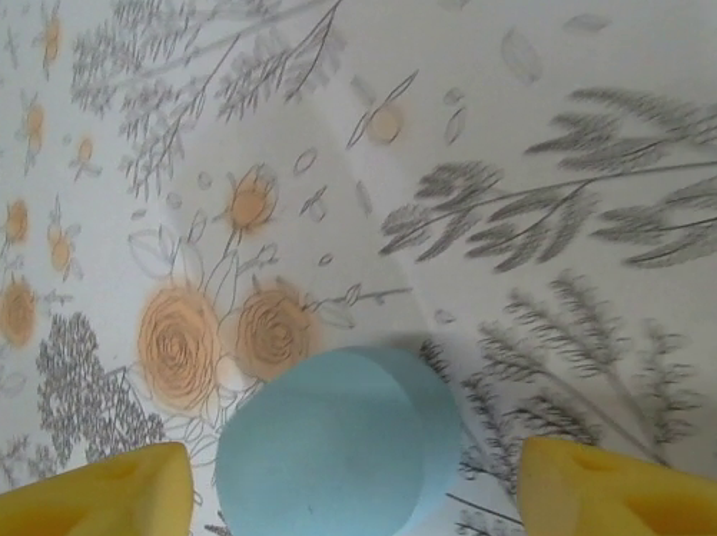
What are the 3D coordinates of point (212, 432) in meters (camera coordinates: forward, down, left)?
(0.170, 0.050, 0.044)

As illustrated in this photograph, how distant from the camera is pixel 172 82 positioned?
182mm

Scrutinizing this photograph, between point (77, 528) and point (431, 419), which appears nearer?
point (77, 528)

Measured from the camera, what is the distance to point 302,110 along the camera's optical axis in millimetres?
151

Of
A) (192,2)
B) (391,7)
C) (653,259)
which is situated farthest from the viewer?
(192,2)

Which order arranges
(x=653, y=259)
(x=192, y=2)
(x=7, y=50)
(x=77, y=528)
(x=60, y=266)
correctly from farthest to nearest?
(x=7, y=50) → (x=60, y=266) → (x=192, y=2) → (x=653, y=259) → (x=77, y=528)

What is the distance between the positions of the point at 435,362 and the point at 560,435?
30mm

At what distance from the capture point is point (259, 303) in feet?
0.523

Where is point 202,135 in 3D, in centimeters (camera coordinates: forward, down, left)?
(17.3, -4.2, 4.9)

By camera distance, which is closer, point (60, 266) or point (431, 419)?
point (431, 419)

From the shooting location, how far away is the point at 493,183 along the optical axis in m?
0.122

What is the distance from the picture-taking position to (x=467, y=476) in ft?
0.410

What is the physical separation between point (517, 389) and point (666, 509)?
0.047 meters

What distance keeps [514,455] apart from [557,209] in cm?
5.2

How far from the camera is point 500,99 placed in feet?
0.397

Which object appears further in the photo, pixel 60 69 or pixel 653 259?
pixel 60 69

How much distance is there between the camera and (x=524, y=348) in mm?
118

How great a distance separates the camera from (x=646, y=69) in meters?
0.105

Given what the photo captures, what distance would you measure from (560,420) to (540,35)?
0.080 meters

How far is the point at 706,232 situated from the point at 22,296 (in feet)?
0.811

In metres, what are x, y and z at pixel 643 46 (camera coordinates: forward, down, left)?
(0.106, -0.042, -0.054)

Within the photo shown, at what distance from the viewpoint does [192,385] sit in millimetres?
175

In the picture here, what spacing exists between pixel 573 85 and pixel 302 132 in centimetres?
7.0
